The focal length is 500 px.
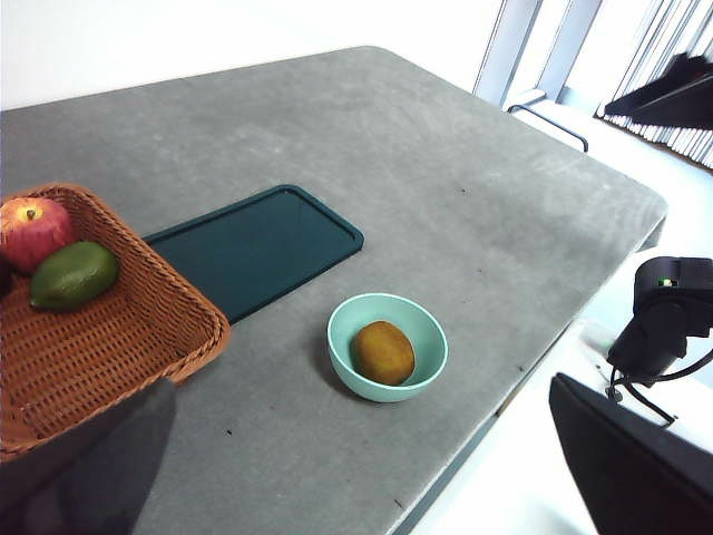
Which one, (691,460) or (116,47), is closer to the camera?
(691,460)

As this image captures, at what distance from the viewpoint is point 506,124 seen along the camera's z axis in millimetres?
1062

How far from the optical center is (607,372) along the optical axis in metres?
0.59

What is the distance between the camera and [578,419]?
4.19 inches

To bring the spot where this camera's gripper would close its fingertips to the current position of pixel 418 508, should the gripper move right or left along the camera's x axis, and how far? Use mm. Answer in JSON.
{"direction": "right", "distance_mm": 44}

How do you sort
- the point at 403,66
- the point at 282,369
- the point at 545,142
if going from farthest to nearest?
the point at 403,66 > the point at 545,142 > the point at 282,369

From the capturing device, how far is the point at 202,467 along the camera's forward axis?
1.375 feet

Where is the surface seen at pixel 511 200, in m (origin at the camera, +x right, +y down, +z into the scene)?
(0.243, -0.113, 0.840)

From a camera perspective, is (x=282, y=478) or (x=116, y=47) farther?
(x=116, y=47)

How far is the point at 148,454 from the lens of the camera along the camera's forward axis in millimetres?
109

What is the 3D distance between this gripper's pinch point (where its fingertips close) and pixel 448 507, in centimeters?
36.6

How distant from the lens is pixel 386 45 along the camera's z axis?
1.32 meters

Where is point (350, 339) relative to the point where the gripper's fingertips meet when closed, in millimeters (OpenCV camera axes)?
(-16, 45, 403)

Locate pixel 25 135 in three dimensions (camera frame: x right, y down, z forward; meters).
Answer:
(-0.472, -0.185, 0.705)

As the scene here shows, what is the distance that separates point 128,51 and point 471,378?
2.444 feet

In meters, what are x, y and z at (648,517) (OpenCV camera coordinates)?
(0.048, 0.042, 0.086)

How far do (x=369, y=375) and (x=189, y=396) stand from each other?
167mm

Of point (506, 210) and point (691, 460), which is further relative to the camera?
point (506, 210)

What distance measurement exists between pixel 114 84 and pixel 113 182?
0.899 ft

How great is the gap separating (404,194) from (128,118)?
443 millimetres

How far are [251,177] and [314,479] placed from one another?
45.5 centimetres

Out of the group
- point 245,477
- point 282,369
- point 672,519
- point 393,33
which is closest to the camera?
point 672,519

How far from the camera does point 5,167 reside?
0.65m

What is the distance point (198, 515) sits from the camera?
39.2cm

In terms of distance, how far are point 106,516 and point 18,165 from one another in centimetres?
71.1

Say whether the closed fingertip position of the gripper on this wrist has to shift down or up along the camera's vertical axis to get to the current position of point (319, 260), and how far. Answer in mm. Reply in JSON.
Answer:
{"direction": "up", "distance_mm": 40}

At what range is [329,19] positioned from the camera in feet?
3.65
